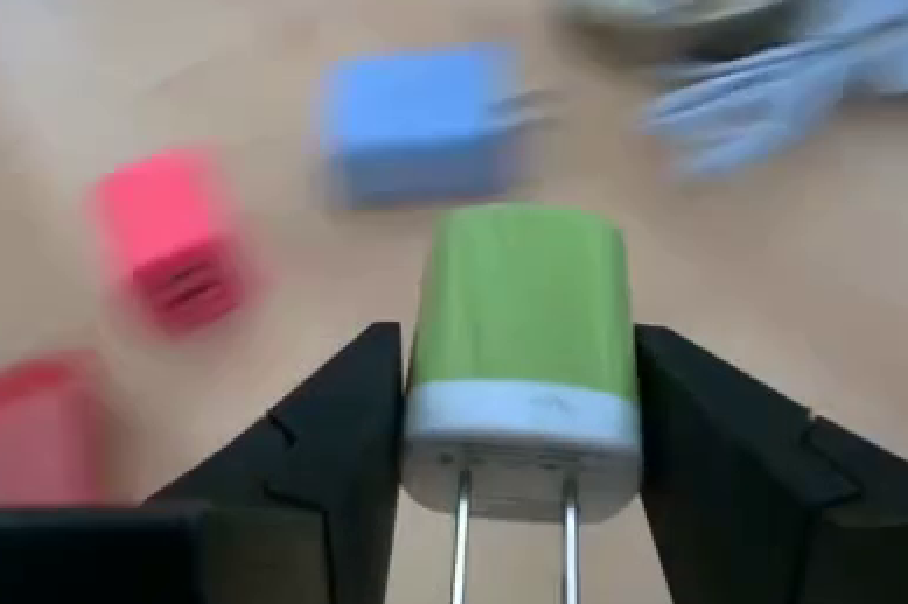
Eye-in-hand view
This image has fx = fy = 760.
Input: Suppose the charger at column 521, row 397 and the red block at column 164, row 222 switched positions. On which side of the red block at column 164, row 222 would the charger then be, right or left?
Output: left
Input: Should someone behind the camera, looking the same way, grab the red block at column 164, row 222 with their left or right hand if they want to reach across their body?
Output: right
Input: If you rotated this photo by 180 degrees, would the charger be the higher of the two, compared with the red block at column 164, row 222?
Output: yes
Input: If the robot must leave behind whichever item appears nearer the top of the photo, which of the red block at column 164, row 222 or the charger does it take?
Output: the charger
